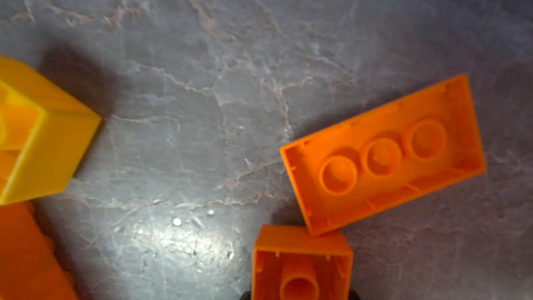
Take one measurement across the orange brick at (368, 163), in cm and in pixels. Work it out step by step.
Actual size ≈ 6.4 cm
Edges: (295, 192), (476, 121)
Size in the image = √((476 − 295)² + (192 − 121)²) = 194 px
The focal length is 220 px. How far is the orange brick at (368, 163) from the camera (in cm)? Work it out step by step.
Distance from the camera = focal length × actual size ÷ size in the image = 220 × 6.4 ÷ 194 = 7.3 cm
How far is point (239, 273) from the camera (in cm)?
9.5
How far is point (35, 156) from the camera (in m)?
0.07
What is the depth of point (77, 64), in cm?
8.1
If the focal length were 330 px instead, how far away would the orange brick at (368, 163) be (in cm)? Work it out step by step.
Distance from the camera = focal length × actual size ÷ size in the image = 330 × 6.4 ÷ 194 = 10.9 cm
